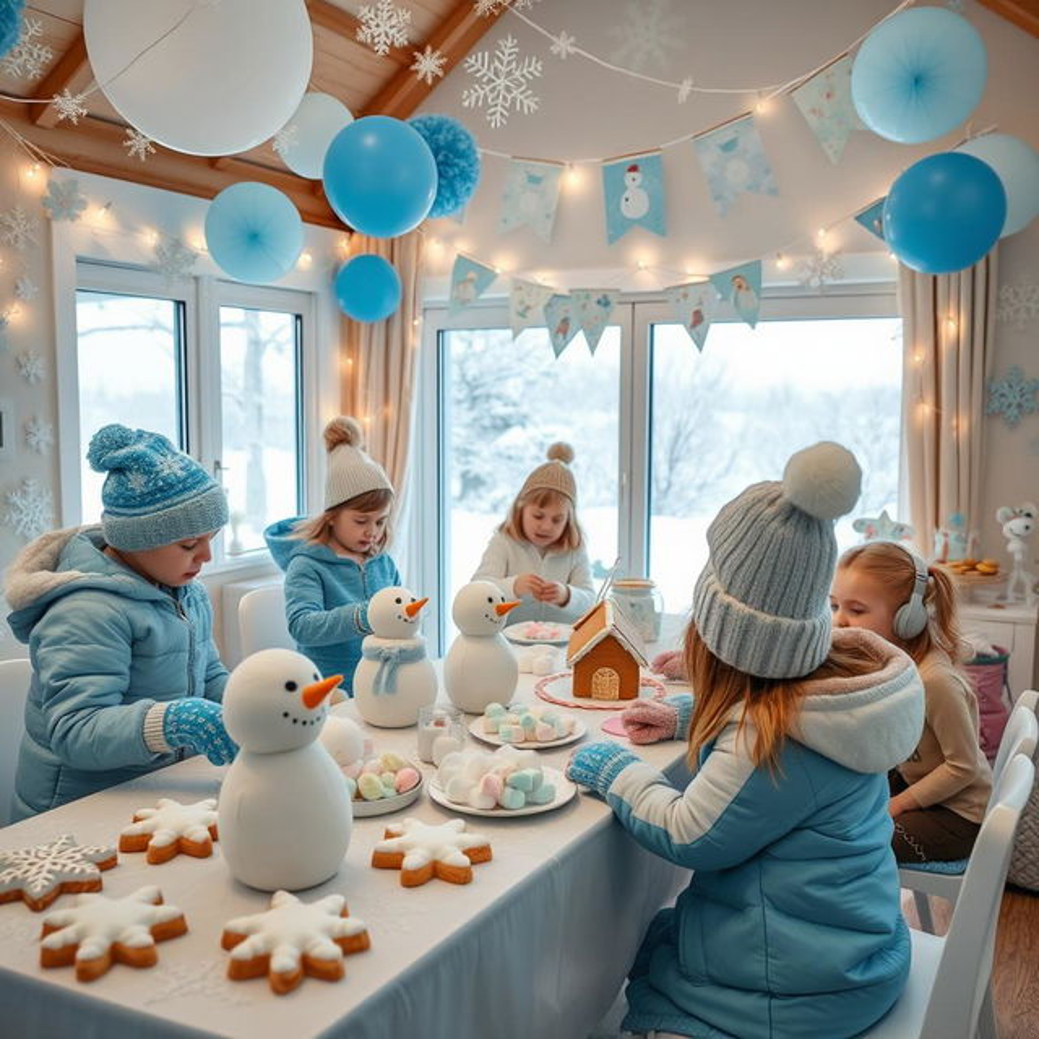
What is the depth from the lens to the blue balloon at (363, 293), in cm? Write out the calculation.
Opposite edges: (367, 253), (367, 323)
Real size across the line of sight ≈ 28.9 cm
Size in pixels = 323 - 253 = 70 px
Focal length ≈ 1090 px
Depth = focal length * real size / size in pixels = 1090 * 28.9 / 70 = 450.0 cm
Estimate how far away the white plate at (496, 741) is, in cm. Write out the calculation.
Opposite edges: (469, 731), (586, 736)
Real size across the line of sight ≈ 20.9 cm
Size in pixels = sqrt((586 - 469)^2 + (736 - 731)^2) = 117 px
Depth = focal length * real size / size in pixels = 1090 * 20.9 / 117 = 194.7 cm
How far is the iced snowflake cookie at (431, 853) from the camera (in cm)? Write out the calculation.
Opposite edges: (371, 853), (492, 853)
Real size across the line of sight ≈ 16.0 cm
Size in pixels = 492 - 371 = 121 px
Depth = focal length * real size / size in pixels = 1090 * 16.0 / 121 = 144.1 cm
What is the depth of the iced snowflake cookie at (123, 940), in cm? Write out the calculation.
Opposite edges: (39, 951), (185, 916)
Real size across the line of sight ≈ 16.8 cm
Size in pixels = sqrt((185 - 39)^2 + (951 - 916)^2) = 150 px
Depth = focal length * real size / size in pixels = 1090 * 16.8 / 150 = 122.1 cm
